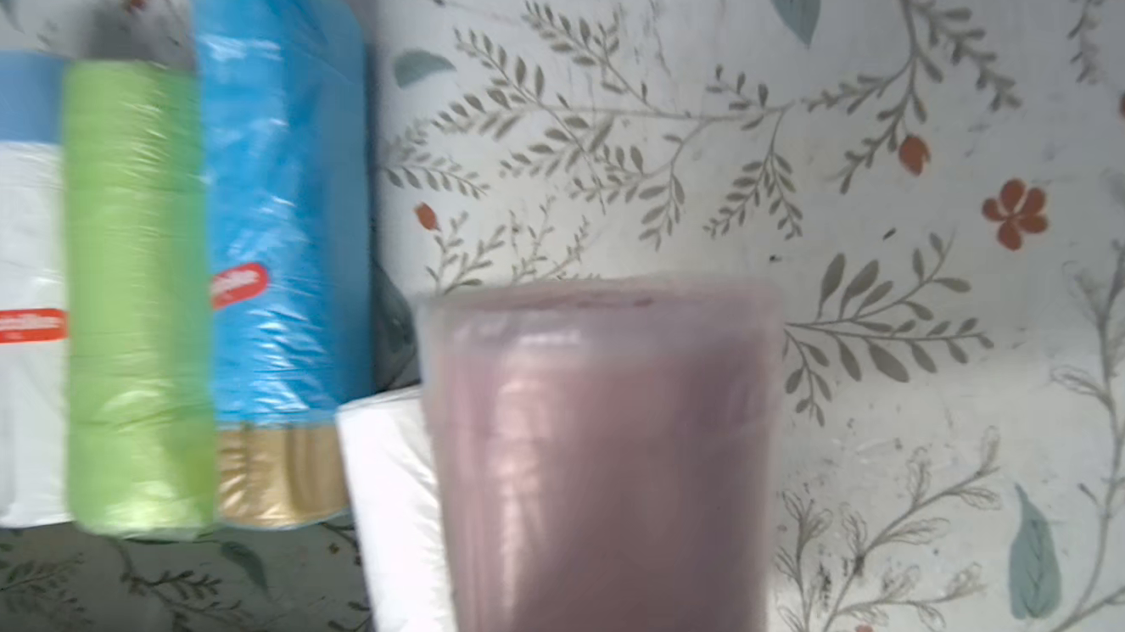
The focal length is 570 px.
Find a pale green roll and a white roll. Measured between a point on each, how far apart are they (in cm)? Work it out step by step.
Pale green roll: at (135, 194), depth ≈ 16.9 cm
White roll: at (384, 442), depth ≈ 15.7 cm
Gap in the image plane ≈ 10.3 cm
Depth gap = 16.9 − 15.7 = 1.2 cm
Total distance = √(gap in the image plane² + depth gap²) = √(10.3² + 1.2²) = 10.4 cm
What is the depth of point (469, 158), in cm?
19.3
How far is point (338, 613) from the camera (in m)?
0.21
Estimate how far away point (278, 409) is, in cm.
16.3
